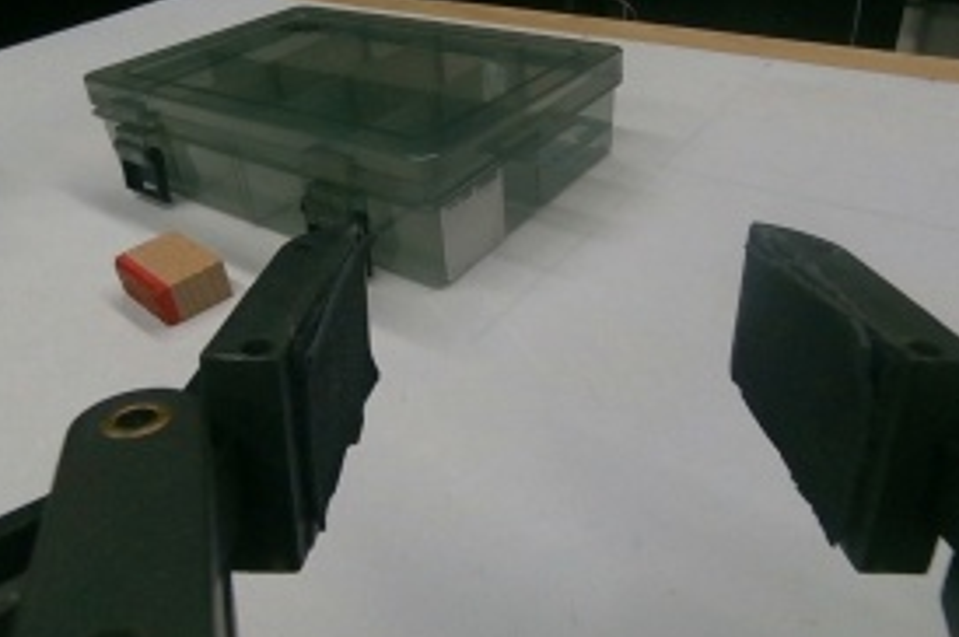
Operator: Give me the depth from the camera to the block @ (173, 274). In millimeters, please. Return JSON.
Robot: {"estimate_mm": 250}
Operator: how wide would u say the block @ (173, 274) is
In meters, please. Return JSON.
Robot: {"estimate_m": 0.028}
